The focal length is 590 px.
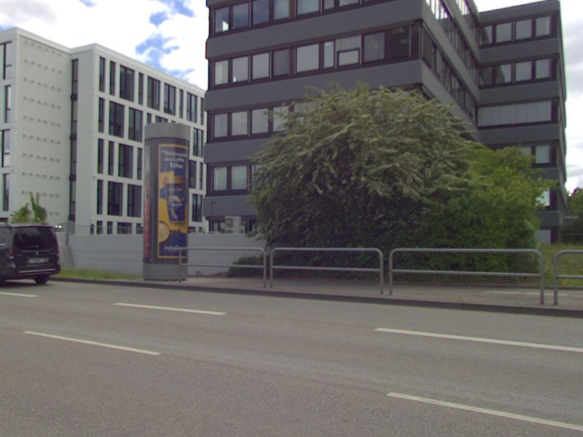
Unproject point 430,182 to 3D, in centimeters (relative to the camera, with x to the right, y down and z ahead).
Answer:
(385, -98, 1738)

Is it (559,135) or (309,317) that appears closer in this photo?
(309,317)

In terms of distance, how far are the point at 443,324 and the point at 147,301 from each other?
6.37 m

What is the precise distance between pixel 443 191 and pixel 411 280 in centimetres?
245

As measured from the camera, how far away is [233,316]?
10.4 metres

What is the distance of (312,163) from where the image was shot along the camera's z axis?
1723 centimetres

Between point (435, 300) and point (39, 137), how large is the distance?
141 ft

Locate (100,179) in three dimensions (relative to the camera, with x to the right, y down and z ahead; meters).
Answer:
(-16.58, -3.27, 49.54)

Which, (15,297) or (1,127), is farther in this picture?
(1,127)

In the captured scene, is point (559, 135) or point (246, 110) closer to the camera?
point (246, 110)

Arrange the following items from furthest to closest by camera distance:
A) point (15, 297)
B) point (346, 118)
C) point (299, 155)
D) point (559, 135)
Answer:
1. point (559, 135)
2. point (346, 118)
3. point (299, 155)
4. point (15, 297)

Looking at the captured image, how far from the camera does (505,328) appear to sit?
9.13 m

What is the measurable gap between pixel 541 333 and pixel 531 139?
45.0 metres

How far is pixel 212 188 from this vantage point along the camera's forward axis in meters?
37.5

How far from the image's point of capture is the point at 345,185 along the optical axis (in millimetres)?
18271

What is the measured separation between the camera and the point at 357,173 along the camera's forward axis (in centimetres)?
1698

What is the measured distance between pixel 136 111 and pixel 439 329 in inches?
1961

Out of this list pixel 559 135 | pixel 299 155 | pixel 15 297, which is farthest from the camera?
pixel 559 135

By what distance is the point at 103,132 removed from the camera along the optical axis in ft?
164

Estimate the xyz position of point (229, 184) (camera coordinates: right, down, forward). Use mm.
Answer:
(-3918, -2094, 36959)

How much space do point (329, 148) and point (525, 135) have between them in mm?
38311

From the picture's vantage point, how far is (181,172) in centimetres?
1808

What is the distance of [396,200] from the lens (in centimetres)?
1685
